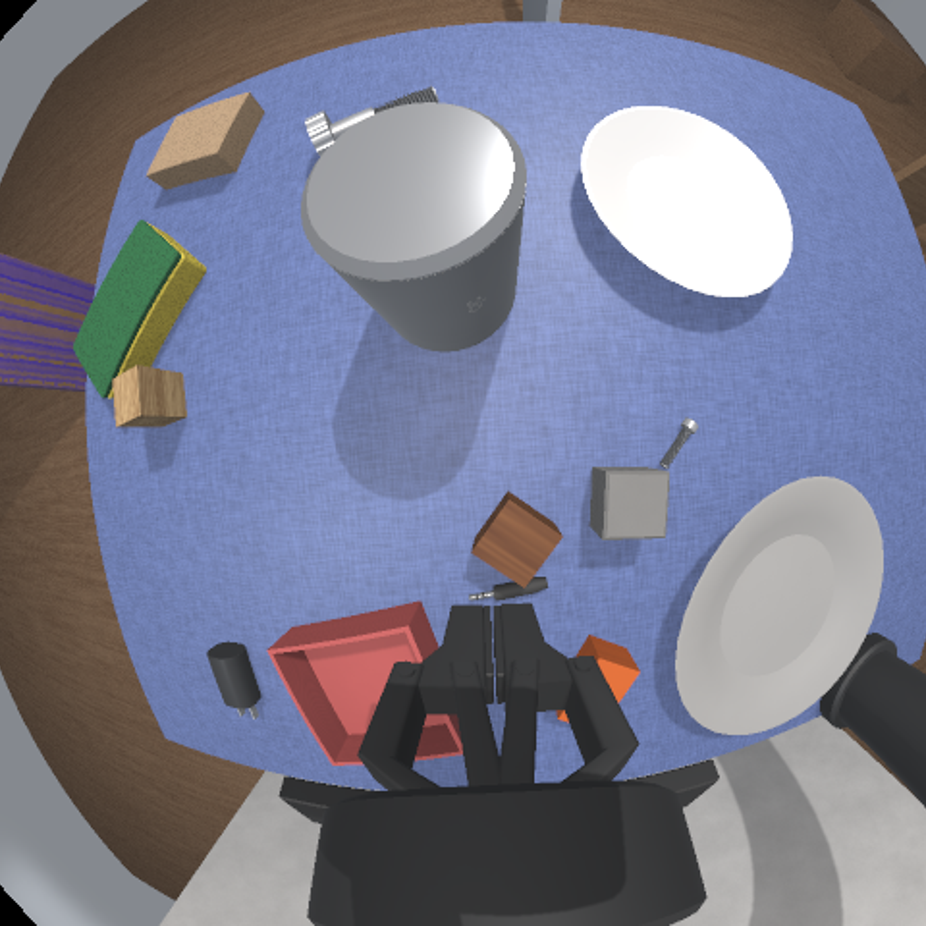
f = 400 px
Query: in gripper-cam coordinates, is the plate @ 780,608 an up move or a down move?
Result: down
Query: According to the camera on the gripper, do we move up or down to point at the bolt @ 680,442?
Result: up
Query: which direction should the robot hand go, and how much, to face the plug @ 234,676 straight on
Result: 16.9 centimetres left, 11.8 centimetres down
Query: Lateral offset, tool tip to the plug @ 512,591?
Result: 1.3 centimetres right
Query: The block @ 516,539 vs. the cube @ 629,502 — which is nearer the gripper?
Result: the block
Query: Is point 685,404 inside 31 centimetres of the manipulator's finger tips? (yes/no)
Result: yes
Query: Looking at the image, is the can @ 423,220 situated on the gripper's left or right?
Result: left
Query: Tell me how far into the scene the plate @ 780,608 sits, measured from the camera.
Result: 21.3 centimetres
